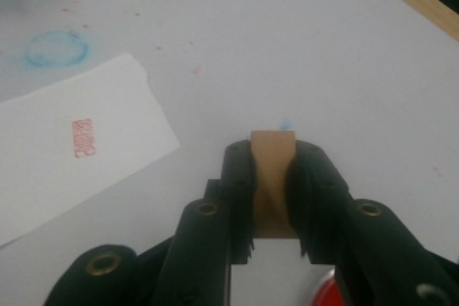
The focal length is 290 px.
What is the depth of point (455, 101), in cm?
29.1
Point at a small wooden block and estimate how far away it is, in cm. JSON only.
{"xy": [272, 143], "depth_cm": 9.9}
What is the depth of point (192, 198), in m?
0.201
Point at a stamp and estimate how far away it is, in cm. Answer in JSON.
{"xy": [84, 135], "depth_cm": 21.1}
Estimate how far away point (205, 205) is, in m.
0.073
